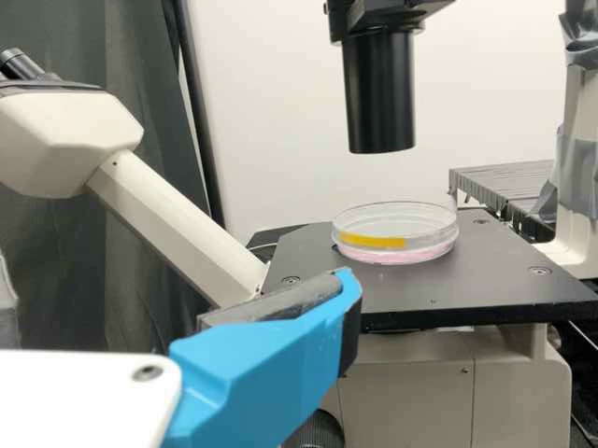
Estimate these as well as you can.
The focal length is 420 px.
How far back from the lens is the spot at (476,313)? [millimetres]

216 mm

